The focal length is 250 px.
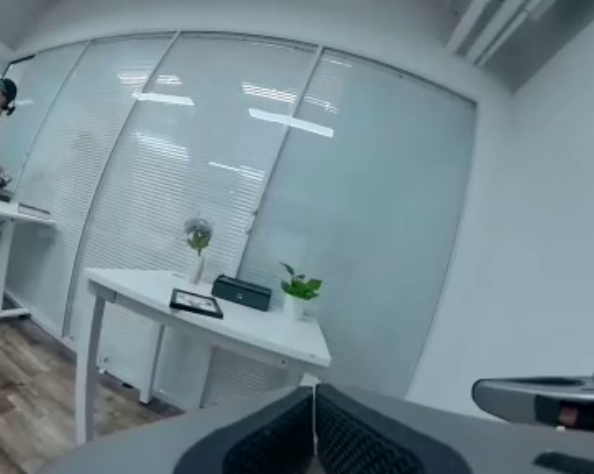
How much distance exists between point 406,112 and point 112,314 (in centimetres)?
211.8

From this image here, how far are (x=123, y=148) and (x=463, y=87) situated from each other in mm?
2275

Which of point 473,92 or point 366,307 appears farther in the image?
point 473,92

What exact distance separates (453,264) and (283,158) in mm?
1108

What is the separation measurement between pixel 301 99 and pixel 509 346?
1747mm

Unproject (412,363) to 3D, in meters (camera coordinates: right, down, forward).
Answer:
(0.624, 0.674, 1.137)

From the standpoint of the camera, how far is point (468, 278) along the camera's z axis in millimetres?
1172

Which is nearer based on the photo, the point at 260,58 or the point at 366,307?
the point at 366,307

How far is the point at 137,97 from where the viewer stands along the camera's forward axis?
150.2 centimetres

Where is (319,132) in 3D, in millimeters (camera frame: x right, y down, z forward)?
(119, -598, 1372)

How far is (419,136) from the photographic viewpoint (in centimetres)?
134.2

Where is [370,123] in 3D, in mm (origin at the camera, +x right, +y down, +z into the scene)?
(412, -668, 1367)

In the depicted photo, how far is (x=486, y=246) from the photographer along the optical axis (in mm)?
1191

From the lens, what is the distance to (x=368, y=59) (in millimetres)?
1444

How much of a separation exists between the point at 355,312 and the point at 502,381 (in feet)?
3.670

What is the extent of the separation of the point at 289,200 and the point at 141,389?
1.305 meters

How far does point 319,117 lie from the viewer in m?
1.389

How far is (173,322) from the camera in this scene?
2.098 feet

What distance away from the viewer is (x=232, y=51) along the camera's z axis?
1518 millimetres

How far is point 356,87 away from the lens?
4.643 ft
